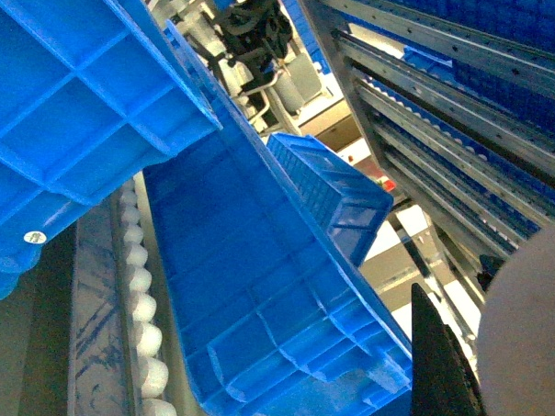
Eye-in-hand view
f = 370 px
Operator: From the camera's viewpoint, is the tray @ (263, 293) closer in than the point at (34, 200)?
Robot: No
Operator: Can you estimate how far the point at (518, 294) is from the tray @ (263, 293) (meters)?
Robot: About 0.243 meters
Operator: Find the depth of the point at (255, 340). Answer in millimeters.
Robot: About 287 millimeters
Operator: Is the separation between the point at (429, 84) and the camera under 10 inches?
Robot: No
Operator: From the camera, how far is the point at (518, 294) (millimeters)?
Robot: About 74 millimeters
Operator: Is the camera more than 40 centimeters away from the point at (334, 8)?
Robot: Yes
